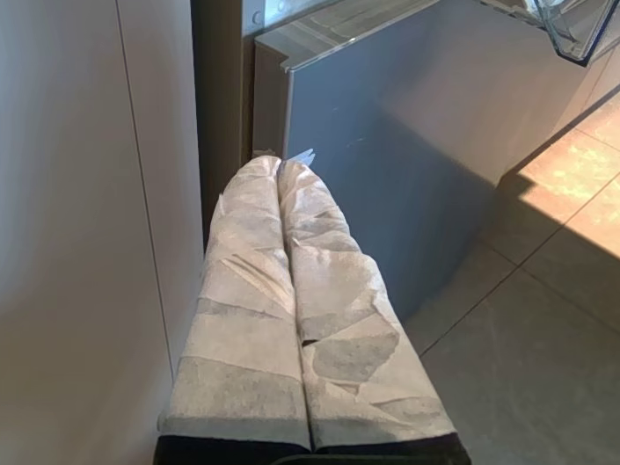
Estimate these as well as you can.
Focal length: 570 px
Of the two, the spot at pixel <607, 108> and the spot at pixel <591, 252>, the farther is the spot at pixel <607, 108>.
The range from the camera to the spot at pixel <53, 25> is 37 centimeters.
The spot at pixel <594, 253> sits 150 centimeters from the camera.
